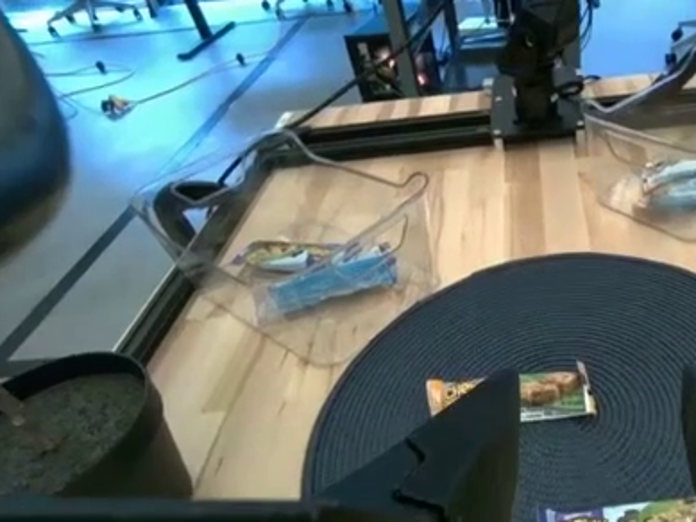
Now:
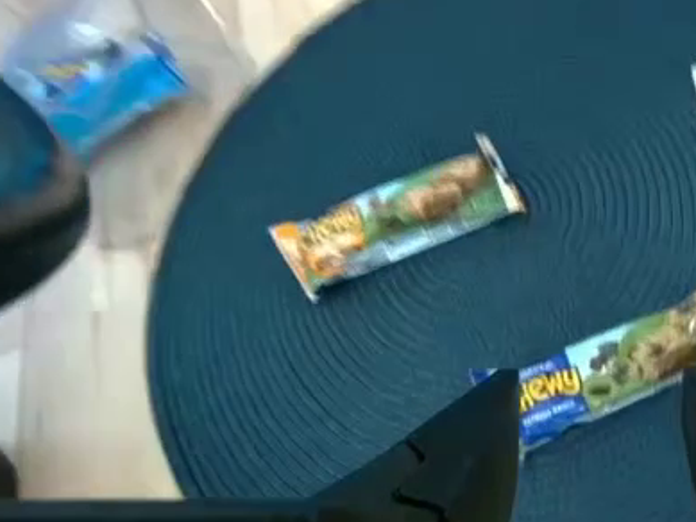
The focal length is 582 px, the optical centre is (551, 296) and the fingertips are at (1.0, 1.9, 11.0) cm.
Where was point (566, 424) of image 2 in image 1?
out of view
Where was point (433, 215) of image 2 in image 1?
[536, 401]
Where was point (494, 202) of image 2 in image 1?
[578, 404]
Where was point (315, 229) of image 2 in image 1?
[458, 389]
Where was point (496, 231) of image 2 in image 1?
[573, 423]
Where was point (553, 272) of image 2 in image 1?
[605, 459]
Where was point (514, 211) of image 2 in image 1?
[589, 413]
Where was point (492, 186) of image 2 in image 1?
[580, 394]
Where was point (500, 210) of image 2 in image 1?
[580, 410]
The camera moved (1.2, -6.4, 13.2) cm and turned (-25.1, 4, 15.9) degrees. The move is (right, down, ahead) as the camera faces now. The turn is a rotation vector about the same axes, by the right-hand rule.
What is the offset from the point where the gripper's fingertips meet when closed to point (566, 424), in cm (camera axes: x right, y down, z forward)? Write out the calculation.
Match in image 1: out of view, so can't triangulate
Estimated depth ≈ 23.8 cm
Right of the camera = (x - centre x) · depth / focal length = (566 - 551) · 23.8 / 582 = 0.6 cm
Down from the camera = (y - centre y) · depth / focal length = (424 - 296) · 23.8 / 582 = 5.2 cm
From the fingertips = (right, down, depth) - fingertips = (0.6, 5.2, 23.8) - (1.0, 1.9, 11.0) = (-0.4, 3.3, 12.8) cm
Between the fingers? no
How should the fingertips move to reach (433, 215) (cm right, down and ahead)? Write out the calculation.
Match in image 1: (536, 401)
Lens distortion: small
Without the rotation = (536, 401) rotated by (25.1, -4, -15.9) degrees = (488, 151)
Disparity in y = 151 - 215 = -64 px
Pixels from centre = 151 - 296 = -145 px
Depth = (focal length · move down - pixels from centre · move ahead) / disparity = (582 · (-6.4) - (-145) · 13.2) / (-64) = (-3724.8 - (-1914)) / (-64) = -1810.8 / (-64) = 28.3 cm
Right of the camera = (x - centre x) · depth / focal length = (433 - 551) · 28.3 / 582 = -5.7 cm
Down from the camera = (y - centre y) · depth / focal length = (215 - 296) · 28.3 / 582 = -3.9 cm
From the fingertips = (right, down, depth) - fingertips = (-5.7, -3.9, 28.3) - (1.0, 1.9, 11.0) = (-6.7, -5.8, 17.3) cm
Between the fingers? no
